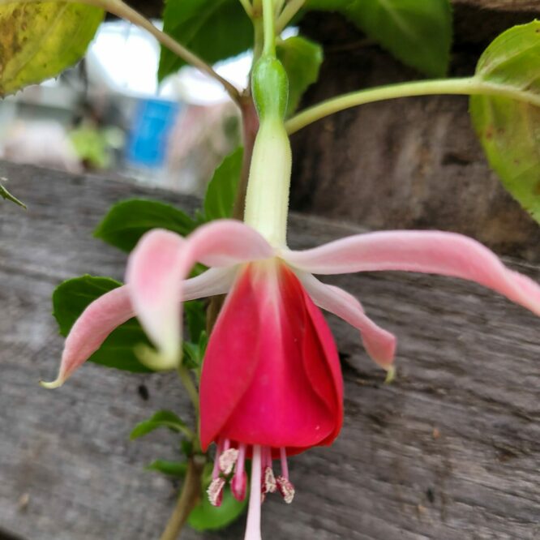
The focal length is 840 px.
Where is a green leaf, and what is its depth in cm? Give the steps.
Location: (140, 222)
Edges: (94, 230), (188, 216)
Span in pixels = √((188 − 94)² + (230 − 216)²) = 95 px
Real span ≈ 1.9 cm
Distance from the camera = focal length × real span / span in pixels = 840 × 1.9 / 95 = 16.8 cm
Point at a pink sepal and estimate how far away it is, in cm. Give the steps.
Location: (352, 316)
Edges: (297, 271), (393, 357)
Span in pixels = √((393 − 297)² + (357 − 271)²) = 129 px
Real span ≈ 2.0 cm
Distance from the camera = focal length × real span / span in pixels = 840 × 2.0 / 129 = 13.0 cm
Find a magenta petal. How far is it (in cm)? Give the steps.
Location: (268, 366)
Edges: (262, 263), (273, 447)
Span in pixels = √((273 − 262)² + (447 − 263)²) = 184 px
Real span ≈ 2.5 cm
Distance from the camera = focal length × real span / span in pixels = 840 × 2.5 / 184 = 11.4 cm
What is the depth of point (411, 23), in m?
0.167
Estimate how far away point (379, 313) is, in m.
0.169
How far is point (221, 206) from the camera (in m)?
0.164
